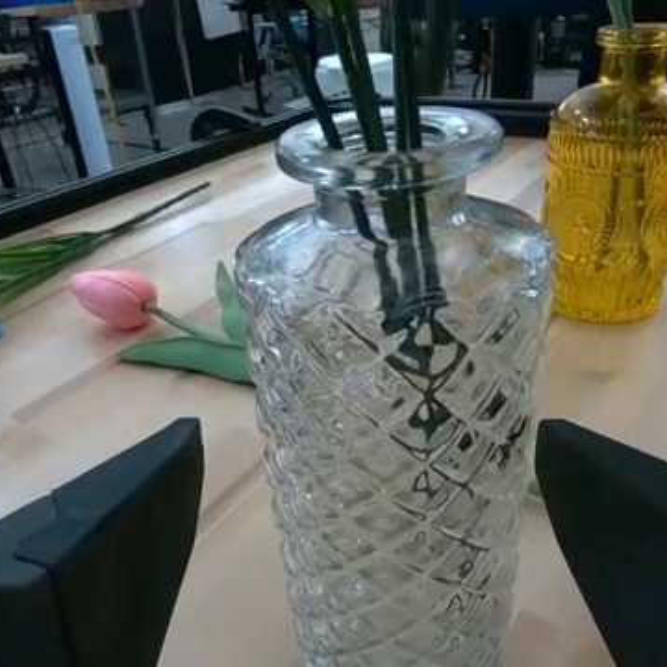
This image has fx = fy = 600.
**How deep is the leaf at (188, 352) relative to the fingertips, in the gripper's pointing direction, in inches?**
Approximately 6.8 inches.

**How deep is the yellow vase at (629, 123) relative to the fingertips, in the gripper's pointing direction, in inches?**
Approximately 6.8 inches.

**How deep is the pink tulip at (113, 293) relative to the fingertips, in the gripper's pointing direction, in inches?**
Approximately 8.1 inches.

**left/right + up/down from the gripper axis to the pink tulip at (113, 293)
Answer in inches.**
Move the gripper 4.7 inches left and 1.2 inches down.

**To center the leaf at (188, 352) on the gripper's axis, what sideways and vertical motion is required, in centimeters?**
In gripper coordinates, pointing the fingers straight at the leaf at (188, 352) calls for a shift of 7.3 centimeters left and 4.9 centimeters down.

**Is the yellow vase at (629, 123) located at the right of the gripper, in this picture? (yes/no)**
Yes

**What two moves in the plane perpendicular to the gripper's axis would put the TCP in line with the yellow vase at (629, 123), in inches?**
Move 4.8 inches right and 2.2 inches up.

